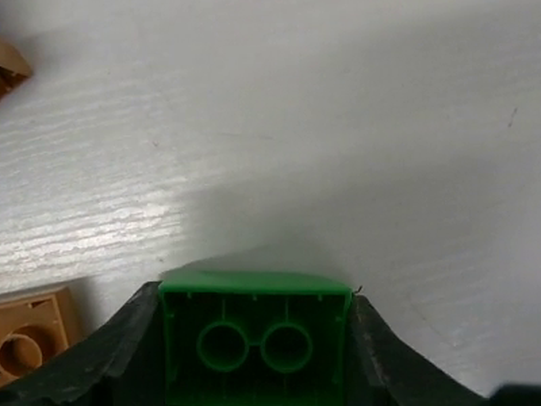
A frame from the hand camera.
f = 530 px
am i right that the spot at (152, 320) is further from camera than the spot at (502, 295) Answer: No
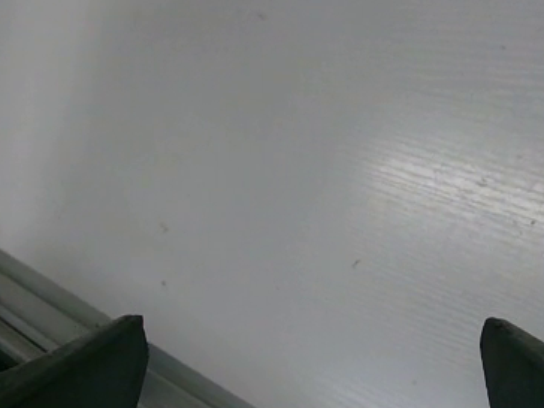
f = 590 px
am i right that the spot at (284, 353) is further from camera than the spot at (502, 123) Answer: Yes
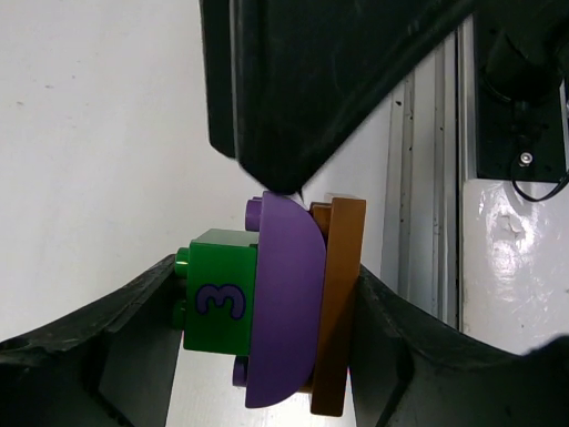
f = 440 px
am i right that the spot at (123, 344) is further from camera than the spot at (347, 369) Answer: No
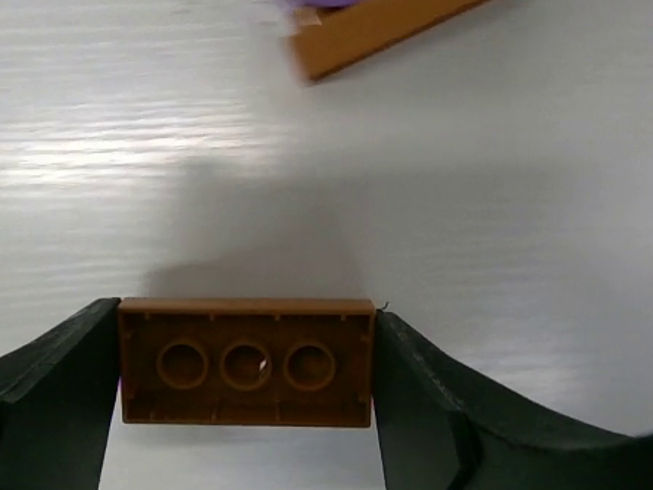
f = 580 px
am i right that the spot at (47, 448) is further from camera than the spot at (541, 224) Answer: No
